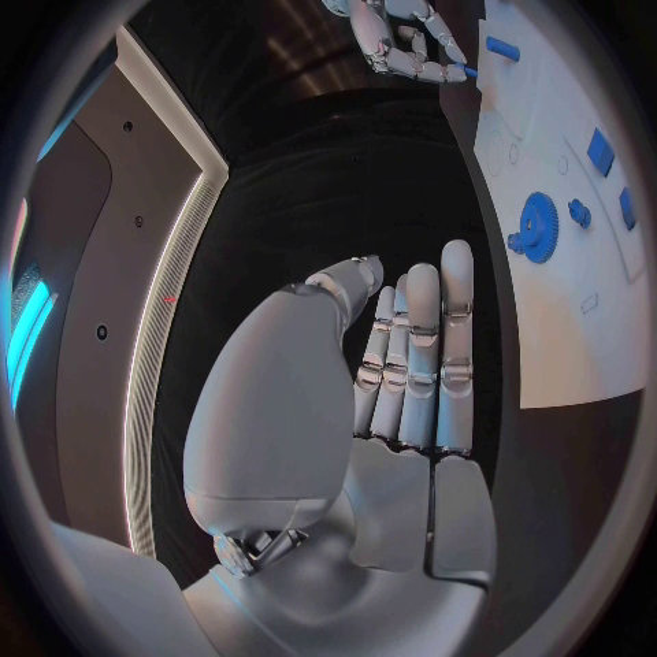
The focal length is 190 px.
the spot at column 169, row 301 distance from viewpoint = 116.6 cm.
